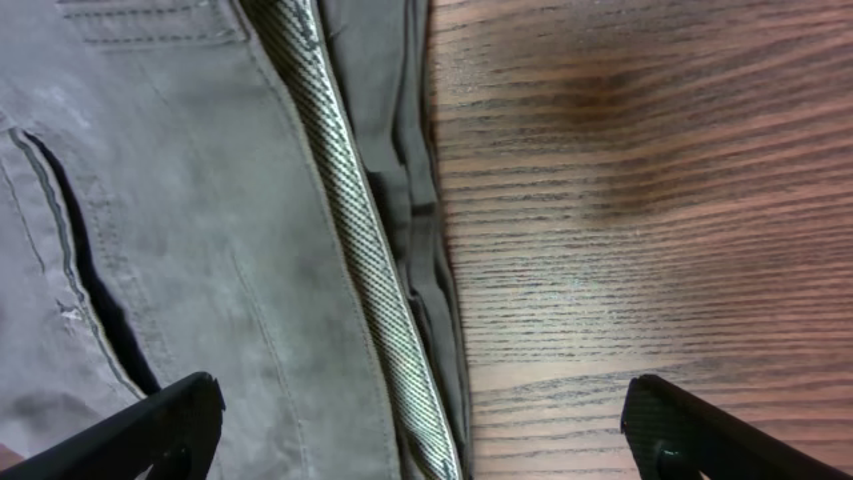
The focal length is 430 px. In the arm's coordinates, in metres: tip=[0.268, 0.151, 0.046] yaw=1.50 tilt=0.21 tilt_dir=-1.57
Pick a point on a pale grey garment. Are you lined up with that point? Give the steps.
Pale grey garment: at (375, 27)
Spot straight below the gripper: (458, 273)
Error right in the image ≈ -0.024 m
Error up in the image ≈ 0.073 m
Image right, in the arm's axes = (cos(yaw), sin(yaw)) = (cos(1.50), sin(1.50)) = (0.071, 0.997)
Image up, in the arm's axes = (-sin(yaw), cos(yaw)) = (-0.997, 0.071)
Move = error right · image right + error up · image up = -0.024 · (0.071, 0.997) + 0.073 · (-0.997, 0.071) = (-0.074, -0.019) m
Goal = tip + move = (0.268, 0.151) + (-0.074, -0.019) = (0.194, 0.132) m
Distance to move = √((-0.074)² + (-0.019)²) = 0.076 m
Lined up (within 0.02 m)? 0.076 ≥ 0.02, so no
